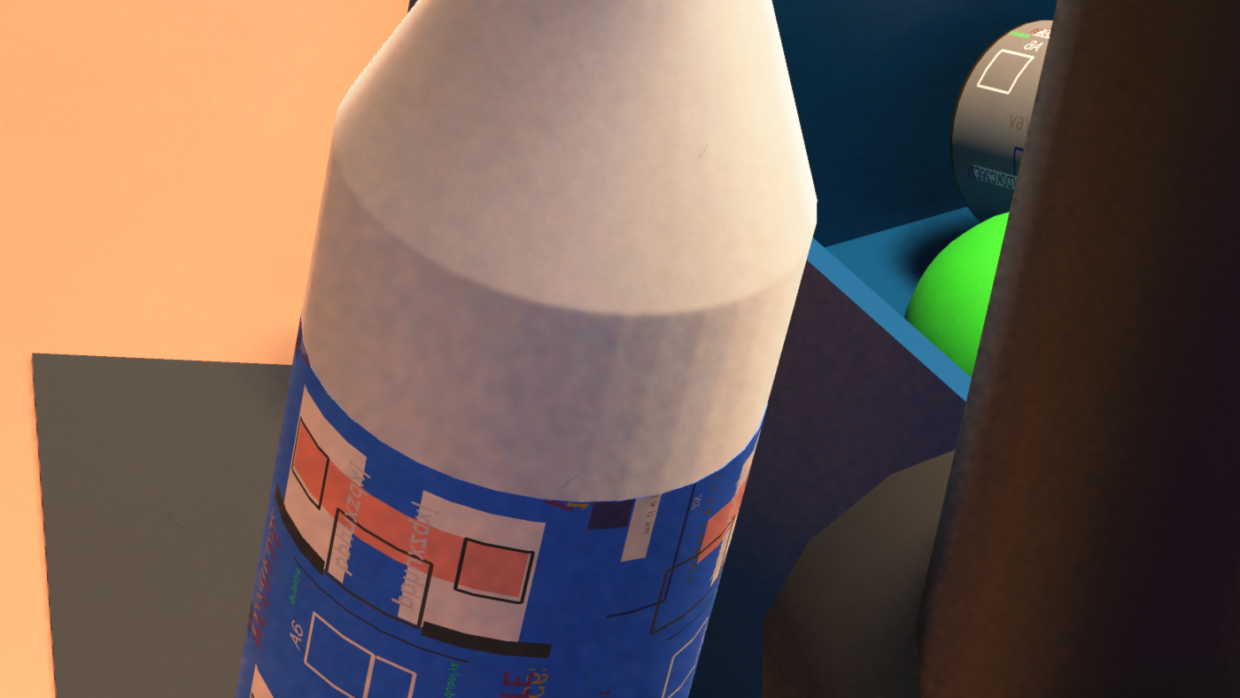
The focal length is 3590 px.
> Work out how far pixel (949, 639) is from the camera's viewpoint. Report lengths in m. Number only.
0.469
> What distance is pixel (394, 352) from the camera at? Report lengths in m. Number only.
0.539
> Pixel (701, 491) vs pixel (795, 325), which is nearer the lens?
pixel (701, 491)
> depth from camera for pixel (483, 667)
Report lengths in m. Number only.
0.565
